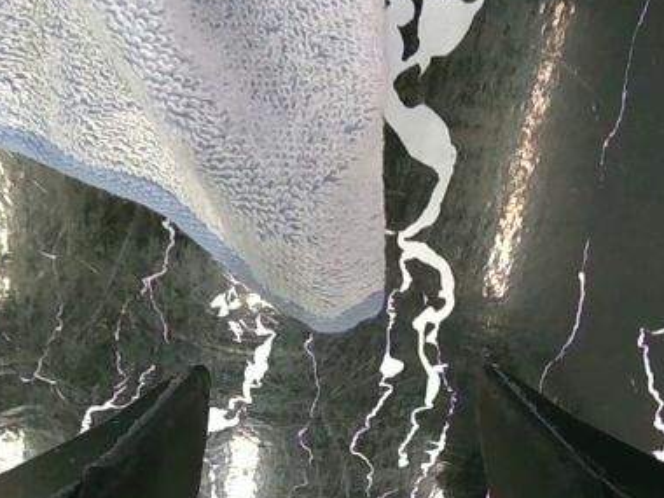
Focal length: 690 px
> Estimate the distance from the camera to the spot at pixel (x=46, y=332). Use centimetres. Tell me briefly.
18.8 centimetres from the camera.
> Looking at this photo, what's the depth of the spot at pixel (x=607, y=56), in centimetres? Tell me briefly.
17.3 centimetres or so.
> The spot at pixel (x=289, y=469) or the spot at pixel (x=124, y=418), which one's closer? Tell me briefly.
the spot at pixel (x=124, y=418)
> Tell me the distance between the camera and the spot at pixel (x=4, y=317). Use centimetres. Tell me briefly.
I'd say 18.5 centimetres.
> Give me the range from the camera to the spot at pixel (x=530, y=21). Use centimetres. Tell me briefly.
About 16.7 centimetres.
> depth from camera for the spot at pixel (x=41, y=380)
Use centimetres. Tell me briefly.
The camera is 19.4 centimetres from the spot at pixel (x=41, y=380).
